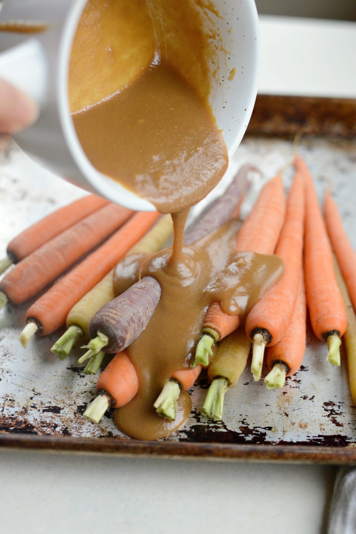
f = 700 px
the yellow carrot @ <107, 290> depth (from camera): 17.7 inches
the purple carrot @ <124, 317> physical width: 1.0 inches
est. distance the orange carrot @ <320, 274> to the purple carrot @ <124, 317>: 5.9 inches
